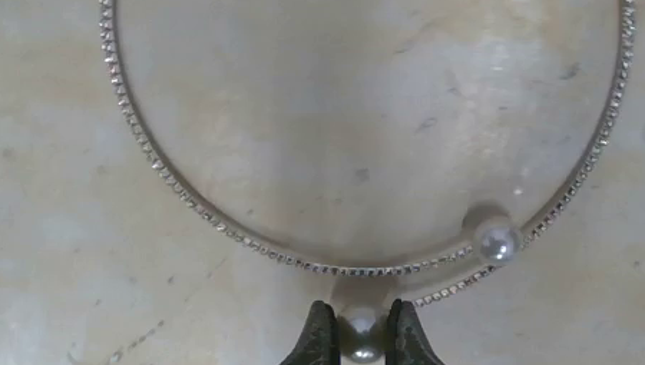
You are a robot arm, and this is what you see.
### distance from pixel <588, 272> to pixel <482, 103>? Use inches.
2.1 in

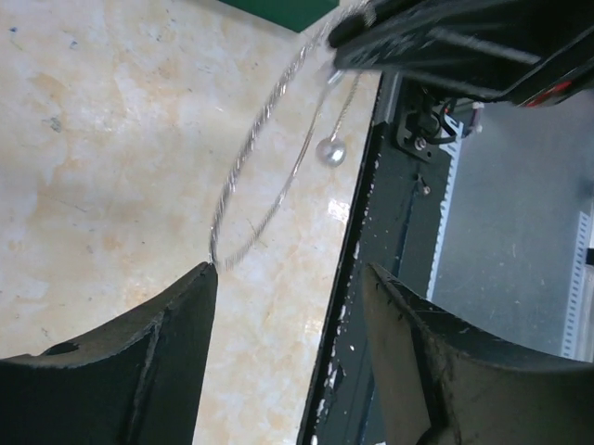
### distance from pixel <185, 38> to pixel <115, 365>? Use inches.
12.1 in

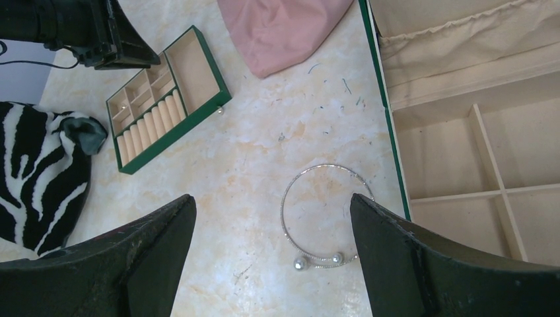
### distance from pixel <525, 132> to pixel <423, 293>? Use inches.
10.2 in

